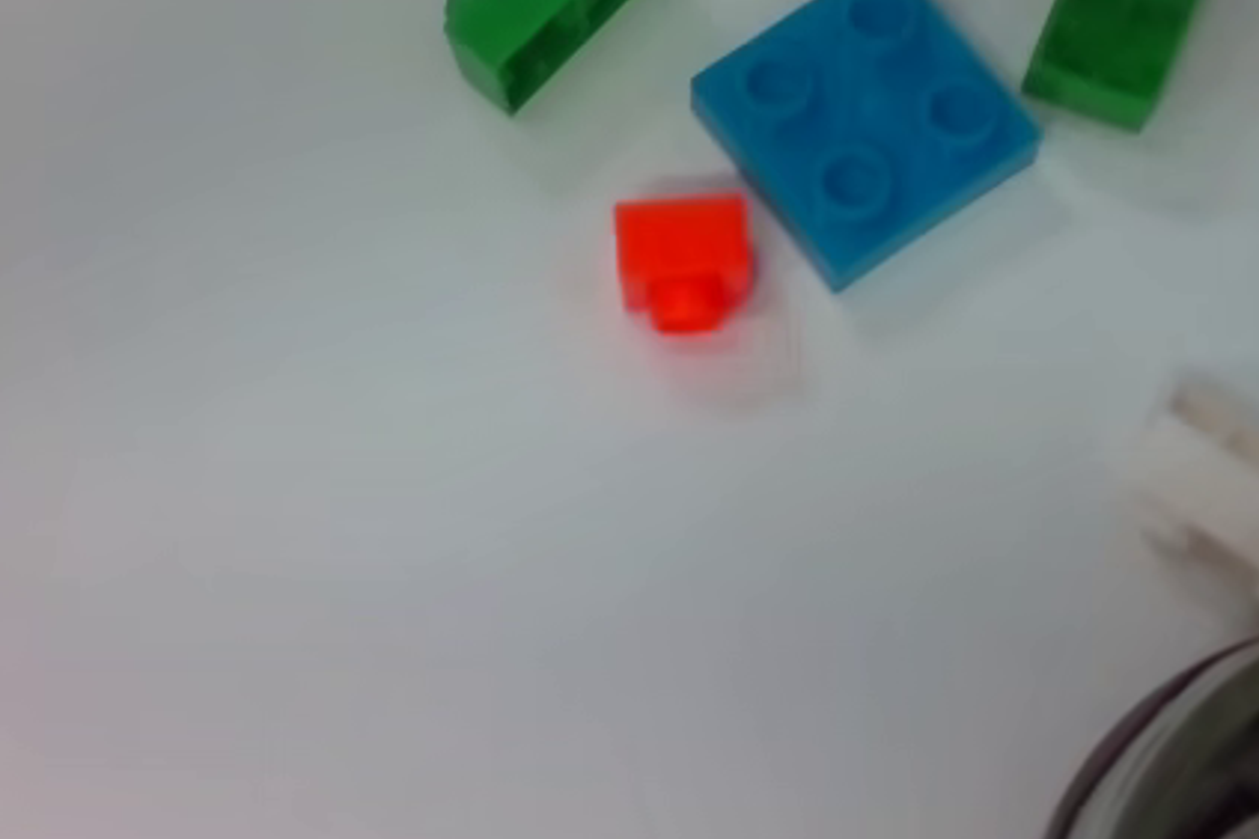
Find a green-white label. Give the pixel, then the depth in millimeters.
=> I can't find the green-white label in this picture.
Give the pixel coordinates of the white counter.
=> (114, 516)
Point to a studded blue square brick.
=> (870, 117)
